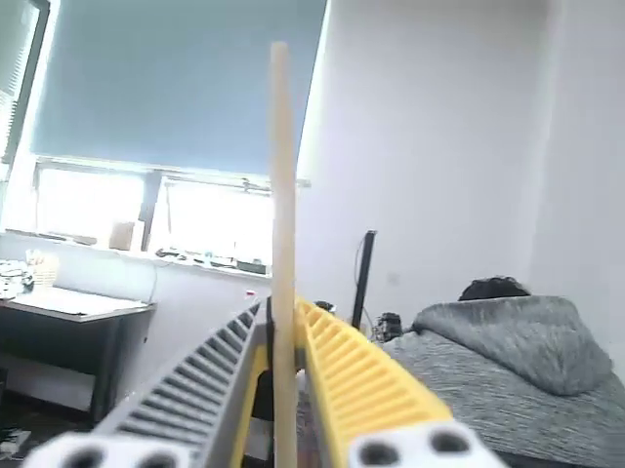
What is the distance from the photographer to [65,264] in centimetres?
265.1

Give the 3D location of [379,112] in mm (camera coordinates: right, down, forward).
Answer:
(416, -622, 2386)

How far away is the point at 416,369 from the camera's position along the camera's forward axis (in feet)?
2.913

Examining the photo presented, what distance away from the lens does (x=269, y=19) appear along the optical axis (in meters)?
2.446

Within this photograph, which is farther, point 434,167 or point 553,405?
point 434,167

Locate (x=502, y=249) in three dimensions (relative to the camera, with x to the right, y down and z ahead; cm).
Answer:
(99.6, 10.3, 221.3)

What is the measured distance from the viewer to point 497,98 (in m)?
2.272

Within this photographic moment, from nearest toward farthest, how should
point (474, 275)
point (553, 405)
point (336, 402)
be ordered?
1. point (336, 402)
2. point (553, 405)
3. point (474, 275)

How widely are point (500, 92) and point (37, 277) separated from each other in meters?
2.663

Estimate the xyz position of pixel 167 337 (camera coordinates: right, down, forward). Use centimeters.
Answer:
(-75.1, 61.3, 248.9)

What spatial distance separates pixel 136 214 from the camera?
8.638ft

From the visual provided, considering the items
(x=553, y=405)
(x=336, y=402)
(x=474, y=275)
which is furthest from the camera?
(x=474, y=275)

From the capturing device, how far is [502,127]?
225.4 cm

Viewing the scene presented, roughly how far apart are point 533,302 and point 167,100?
223.4 cm

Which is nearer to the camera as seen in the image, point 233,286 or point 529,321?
point 529,321

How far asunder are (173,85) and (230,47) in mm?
394

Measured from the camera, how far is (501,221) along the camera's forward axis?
2.225m

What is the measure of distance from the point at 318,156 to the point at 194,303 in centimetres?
107.1

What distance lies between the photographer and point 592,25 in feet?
6.403

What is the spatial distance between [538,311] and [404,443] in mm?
964

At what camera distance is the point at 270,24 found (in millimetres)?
2442

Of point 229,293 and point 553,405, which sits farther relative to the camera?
point 229,293

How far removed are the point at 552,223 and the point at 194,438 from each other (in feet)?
7.397
